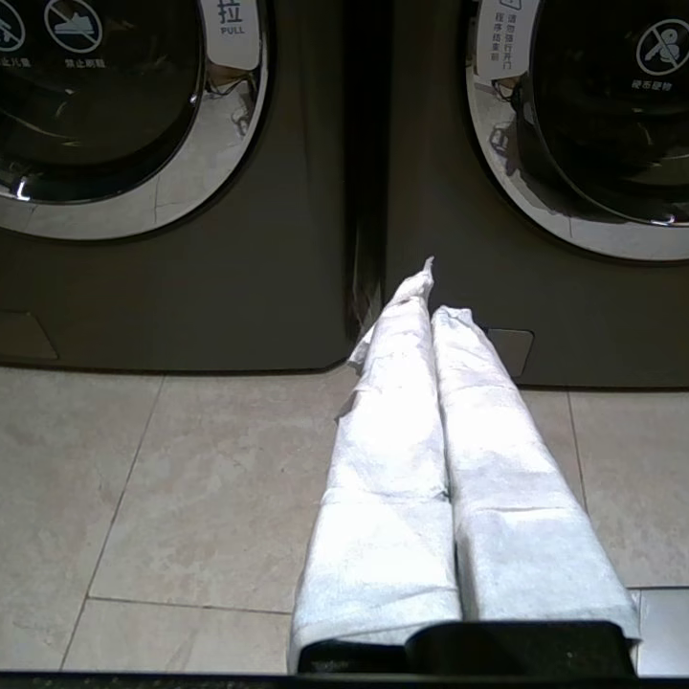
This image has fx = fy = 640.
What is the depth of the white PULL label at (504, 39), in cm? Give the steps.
True size ≈ 5.2 cm
Edge pixels: (476, 38), (530, 40)
Apparent size = √((530 − 476)² + (40 − 38)²) = 54 px
Depth = focal length × true size / apparent size = 640 × 5.2 / 54 = 61.6 cm
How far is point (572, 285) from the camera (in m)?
0.866
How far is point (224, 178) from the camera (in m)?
0.758
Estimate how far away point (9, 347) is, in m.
1.008
